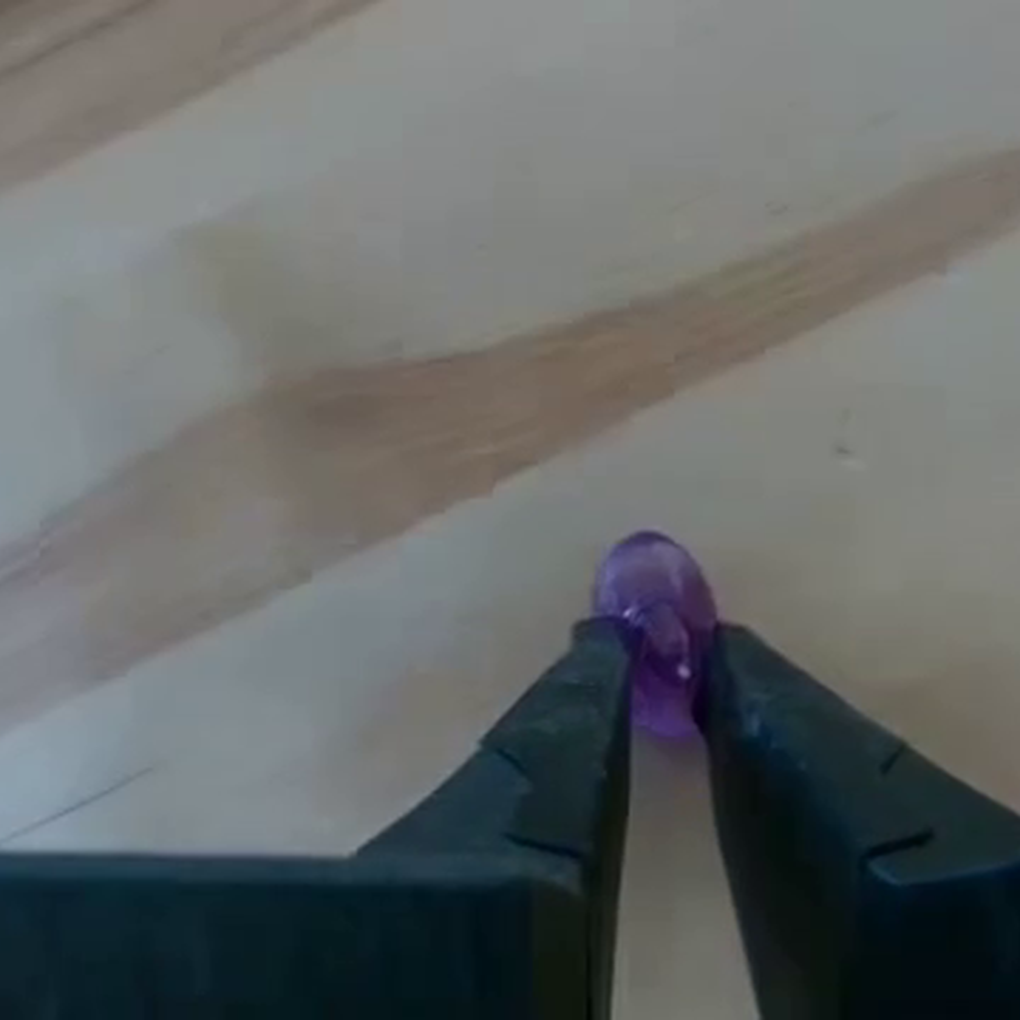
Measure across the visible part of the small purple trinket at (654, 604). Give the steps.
Physical span ≈ 1.9 cm
Edges: (628, 535), (696, 716)
Apparent span = √((696 - 628)² + (716 - 535)²) = 193 px
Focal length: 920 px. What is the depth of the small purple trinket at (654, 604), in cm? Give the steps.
Depth = focal length · physical span / apparent span = 920 · 1.9 / 193 = 9.1 cm
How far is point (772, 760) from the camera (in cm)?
7.5
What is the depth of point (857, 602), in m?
0.09
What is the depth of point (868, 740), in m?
0.07
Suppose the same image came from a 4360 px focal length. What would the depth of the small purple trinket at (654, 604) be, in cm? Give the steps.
Depth = focal length · physical span / apparent span = 4360 · 1.9 / 193 = 42.9 cm
